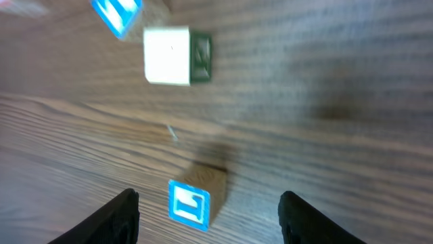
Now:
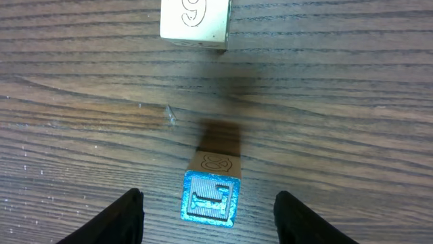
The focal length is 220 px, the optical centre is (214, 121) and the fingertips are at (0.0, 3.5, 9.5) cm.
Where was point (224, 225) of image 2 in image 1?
[201, 228]
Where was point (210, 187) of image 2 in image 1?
[189, 196]
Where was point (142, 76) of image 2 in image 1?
[152, 103]
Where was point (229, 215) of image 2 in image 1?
[203, 220]
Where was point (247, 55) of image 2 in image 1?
[228, 87]
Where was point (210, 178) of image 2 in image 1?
[188, 189]
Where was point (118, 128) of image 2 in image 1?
[139, 141]
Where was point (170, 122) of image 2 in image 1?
[172, 139]
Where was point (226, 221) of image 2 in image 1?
[202, 226]
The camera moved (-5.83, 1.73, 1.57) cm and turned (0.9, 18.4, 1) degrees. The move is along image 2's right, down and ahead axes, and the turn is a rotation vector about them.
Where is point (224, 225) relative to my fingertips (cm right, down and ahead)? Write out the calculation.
Same point in image 1: (201, 228)
Lens distortion: small
With the camera's turn undone = (201, 228) rotated by (-0.9, -18.4, -1) degrees = (128, 241)
Parallax in x = 128 - 224 = -96 px
Pixels from centre = 128 - 214 = -86 px
Depth = (focal length * move right - pixels from centre * move ahead) / parallax = (220 * (-5.83) - (-86) * 1.57) / (-96) = (-1282.6 - (-135.02)) / (-96) = -1147.58 / (-96) = 12.0 cm
Right of the camera = (x - centre x) * depth / focal length = (224 - 214) * 12.0 / 220 = 0.5 cm
Down from the camera = (y - centre y) * depth / focal length = (225 - 121) * 12.0 / 220 = 5.7 cm
From the fingertips = (right, down, depth) - fingertips = (0.5, 5.7, 12.0) - (0.0, 3.5, 9.5) = (0.5, 2.2, 2.5) cm
Would closing now pinch that exact spot? no
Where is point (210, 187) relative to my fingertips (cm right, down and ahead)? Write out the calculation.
Same point in image 1: (189, 196)
Lens distortion: small
With the camera's turn undone = (189, 196) rotated by (-0.9, -18.4, -1) degrees = (113, 208)
Parallax in x = 113 - 210 = -97 px
Pixels from centre = 113 - 214 = -101 px
Depth = (focal length * move right - pixels from centre * move ahead) / parallax = (220 * (-5.83) - (-101) * 1.57) / (-97) = (-1282.6 - (-158.57)) / (-97) = -1124.03 / (-97) = 11.6 cm
Right of the camera = (x - centre x) * depth / focal length = (210 - 214) * 11.6 / 220 = -0.2 cm
Down from the camera = (y - centre y) * depth / focal length = (187 - 121) * 11.6 / 220 = 3.5 cm
From the fingertips = (right, down, depth) - fingertips = (-0.2, 3.5, 11.6) - (0.0, 3.5, 9.5) = (-0.2, 0.0, 2.1) cm
Would closing now pinch that exact spot? no
